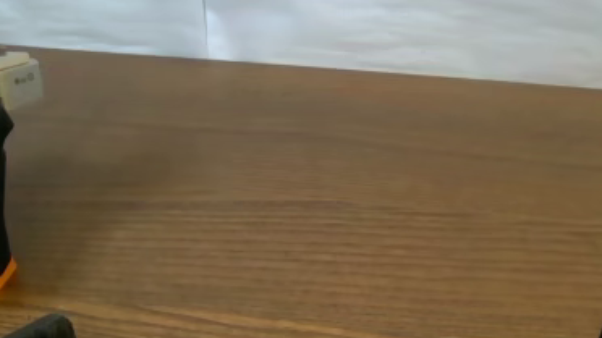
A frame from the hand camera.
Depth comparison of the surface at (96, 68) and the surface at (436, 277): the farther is the surface at (96, 68).
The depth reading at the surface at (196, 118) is 52.7 cm.
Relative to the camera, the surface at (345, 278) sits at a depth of 34.0 cm.
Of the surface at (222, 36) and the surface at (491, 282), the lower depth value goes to the surface at (491, 282).
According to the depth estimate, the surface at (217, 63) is 64.0 cm from the camera.
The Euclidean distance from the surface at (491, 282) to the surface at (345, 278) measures 9.5 cm.
